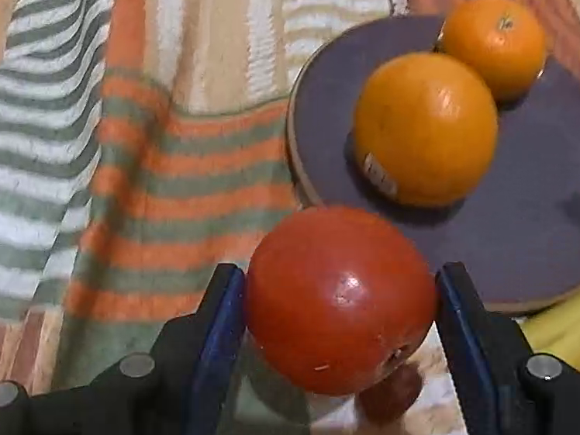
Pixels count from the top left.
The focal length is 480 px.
Is the round red tomato-like fruit at (340, 291) less than 0.06 meters wide?
A) Yes
B) No

A

Is the round red tomato-like fruit at (340, 291) a place that the dark round plate at (546, 218) reaches by moving closer to the camera or farther from the camera?
A) closer
B) farther

A

Which direction, right or left, would a robot push the round red tomato-like fruit at (340, 291) to get it to the dark round plate at (546, 218)?
A) left
B) right

B

